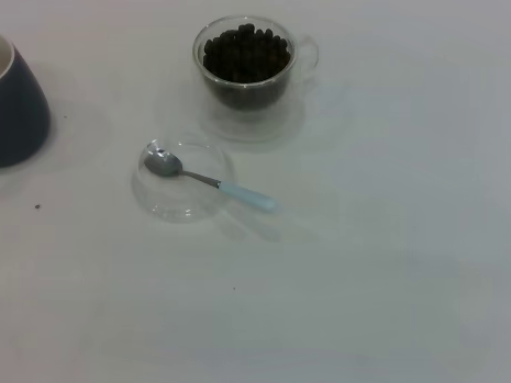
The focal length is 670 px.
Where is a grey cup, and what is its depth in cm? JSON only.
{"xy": [0, 102], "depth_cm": 52.6}
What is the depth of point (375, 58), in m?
0.667
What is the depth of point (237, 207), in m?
0.568
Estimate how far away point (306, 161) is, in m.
0.596
